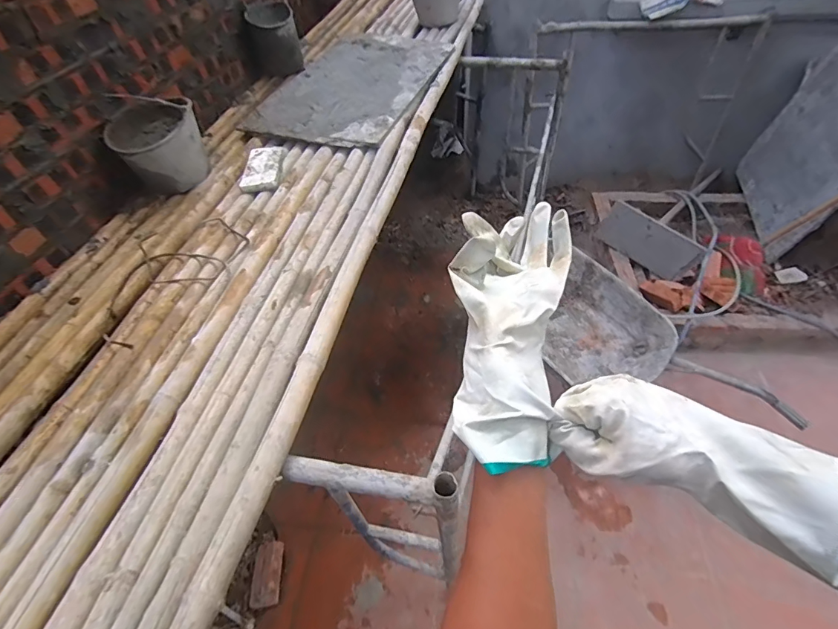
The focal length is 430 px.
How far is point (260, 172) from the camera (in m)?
1.25
